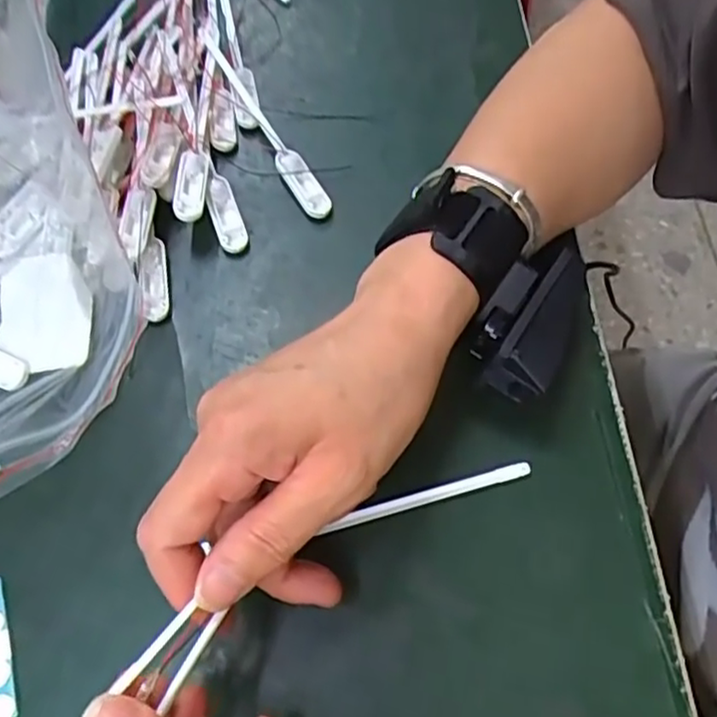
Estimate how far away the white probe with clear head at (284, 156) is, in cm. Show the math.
Edge pixels: (204, 37), (325, 217)
Actual size ≈ 12.3 cm
Size in pixels = √((325 − 204)² + (217 − 37)²) = 217 px
Focal length ≈ 680 px
Distance = focal length × actual size / size in pixels = 680 × 12.3 / 217 = 38.5 cm
